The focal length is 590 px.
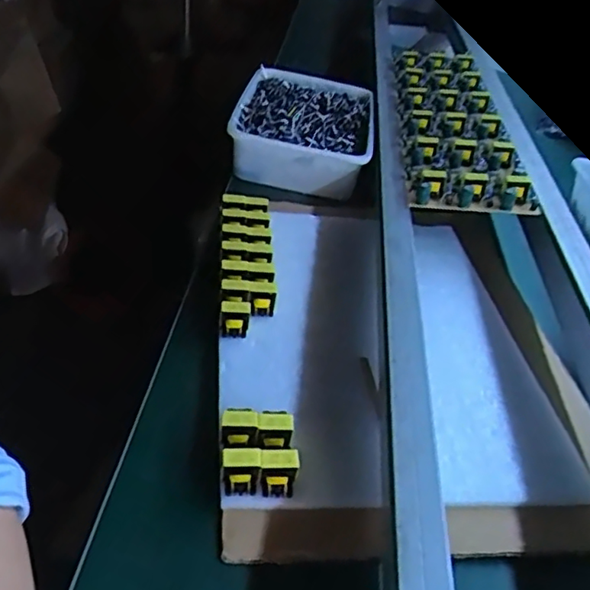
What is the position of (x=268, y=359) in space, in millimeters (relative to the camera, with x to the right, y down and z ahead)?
(-18, 45, 409)

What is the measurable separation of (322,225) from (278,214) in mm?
43

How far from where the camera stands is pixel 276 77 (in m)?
0.765

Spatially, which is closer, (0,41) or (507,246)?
(507,246)

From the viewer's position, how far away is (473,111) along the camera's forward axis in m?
0.725

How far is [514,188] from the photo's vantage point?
1.669ft

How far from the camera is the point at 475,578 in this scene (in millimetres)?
316

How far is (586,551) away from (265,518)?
0.178 m

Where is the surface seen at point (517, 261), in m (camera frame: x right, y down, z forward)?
(0.199, -0.030, 0.531)

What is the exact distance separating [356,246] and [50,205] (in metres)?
1.334

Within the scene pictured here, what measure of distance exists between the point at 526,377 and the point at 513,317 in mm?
128

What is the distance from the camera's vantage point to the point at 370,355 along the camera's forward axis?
411 millimetres

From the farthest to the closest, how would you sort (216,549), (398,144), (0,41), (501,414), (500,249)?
1. (0,41)
2. (398,144)
3. (500,249)
4. (501,414)
5. (216,549)

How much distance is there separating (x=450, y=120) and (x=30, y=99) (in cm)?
132.3

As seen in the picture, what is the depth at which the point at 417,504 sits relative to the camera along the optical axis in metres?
0.269

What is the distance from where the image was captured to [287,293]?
0.462 metres

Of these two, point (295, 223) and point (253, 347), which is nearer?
point (253, 347)

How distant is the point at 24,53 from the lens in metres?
1.522

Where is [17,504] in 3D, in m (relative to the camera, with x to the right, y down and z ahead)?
(-0.134, 0.101, 0.285)

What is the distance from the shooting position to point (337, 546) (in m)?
0.307

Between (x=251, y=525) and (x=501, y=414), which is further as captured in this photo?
(x=501, y=414)

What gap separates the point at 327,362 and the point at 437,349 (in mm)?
85

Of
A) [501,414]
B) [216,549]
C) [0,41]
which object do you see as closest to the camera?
[216,549]
